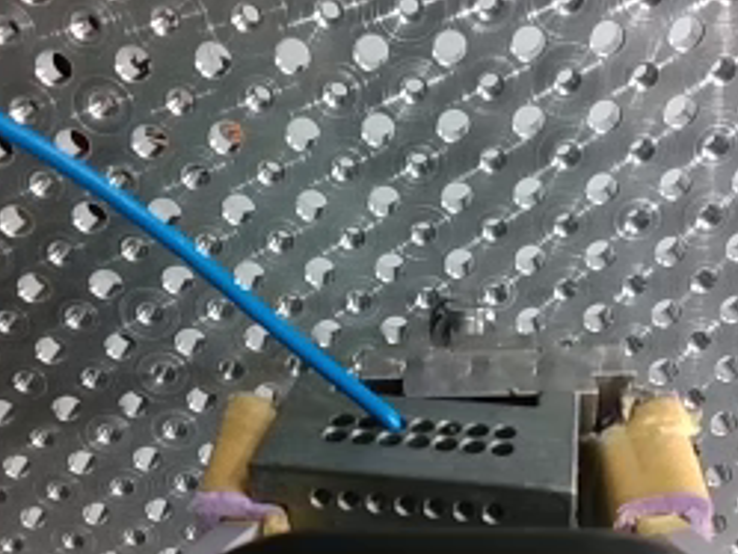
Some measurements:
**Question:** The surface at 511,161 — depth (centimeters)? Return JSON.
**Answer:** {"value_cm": 23.9}

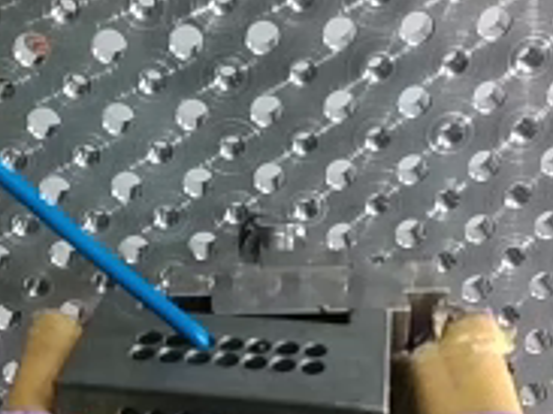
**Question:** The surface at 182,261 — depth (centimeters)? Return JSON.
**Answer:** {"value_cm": 25.9}

